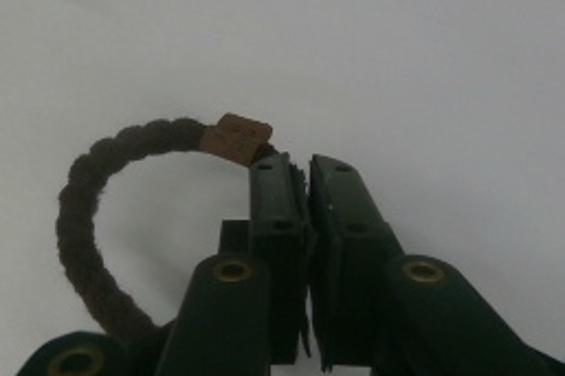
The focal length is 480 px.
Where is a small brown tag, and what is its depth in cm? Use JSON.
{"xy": [234, 139], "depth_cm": 9.9}
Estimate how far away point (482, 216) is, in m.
0.165
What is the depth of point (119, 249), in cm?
16.0
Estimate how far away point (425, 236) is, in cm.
16.2
